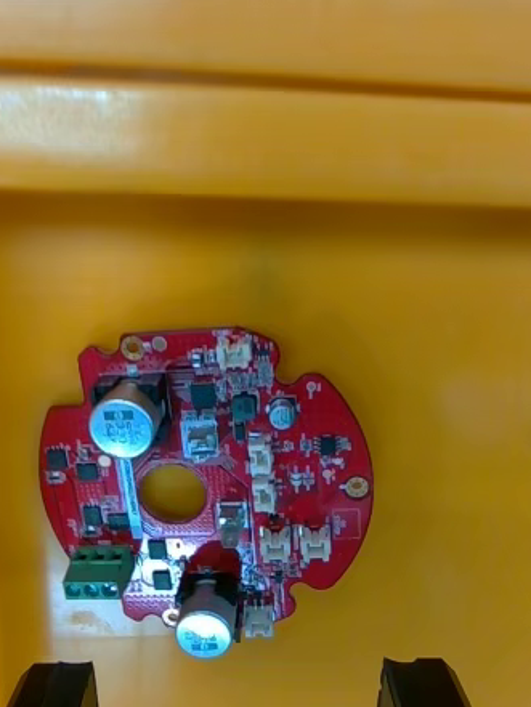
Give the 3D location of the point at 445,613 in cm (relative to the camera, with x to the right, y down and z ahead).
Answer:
(5.9, 8.5, 20.4)

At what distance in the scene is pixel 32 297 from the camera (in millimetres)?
159

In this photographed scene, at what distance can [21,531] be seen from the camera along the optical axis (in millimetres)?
178

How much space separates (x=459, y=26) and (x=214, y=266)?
3.32 inches

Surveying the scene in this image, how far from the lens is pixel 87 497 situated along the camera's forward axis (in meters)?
0.17

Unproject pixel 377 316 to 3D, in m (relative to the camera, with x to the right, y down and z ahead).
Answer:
(0.030, -0.010, 0.172)

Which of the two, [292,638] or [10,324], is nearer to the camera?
[10,324]

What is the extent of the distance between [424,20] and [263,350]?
0.08m

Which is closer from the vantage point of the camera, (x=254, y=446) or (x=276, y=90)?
(x=276, y=90)

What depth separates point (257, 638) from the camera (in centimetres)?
19.8

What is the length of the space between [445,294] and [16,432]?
122 mm

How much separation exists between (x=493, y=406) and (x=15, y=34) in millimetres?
151

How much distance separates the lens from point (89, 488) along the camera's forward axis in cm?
17.0

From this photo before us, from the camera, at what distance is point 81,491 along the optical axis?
170 millimetres

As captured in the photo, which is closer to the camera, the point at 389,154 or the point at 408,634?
the point at 389,154

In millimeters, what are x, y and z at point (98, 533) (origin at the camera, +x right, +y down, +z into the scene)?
(-47, 51, 174)

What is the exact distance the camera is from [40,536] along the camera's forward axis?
0.18 metres

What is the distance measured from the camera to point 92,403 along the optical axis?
0.16 meters

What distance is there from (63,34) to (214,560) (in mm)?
136

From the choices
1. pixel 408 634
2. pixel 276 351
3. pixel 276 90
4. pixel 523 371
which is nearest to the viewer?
pixel 276 90

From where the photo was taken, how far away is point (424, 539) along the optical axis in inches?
7.65

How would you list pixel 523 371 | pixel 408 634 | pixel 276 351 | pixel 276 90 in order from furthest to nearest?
pixel 408 634, pixel 523 371, pixel 276 351, pixel 276 90
